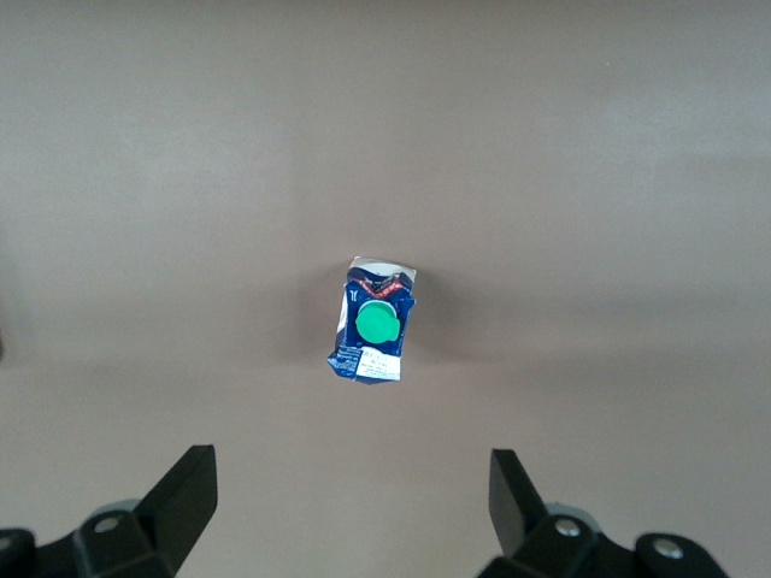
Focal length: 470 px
The hand-frame displacement from the fingertips to the green cap is 0.5 centimetres right, 0.8 centimetres up and 21.0 centimetres forward.
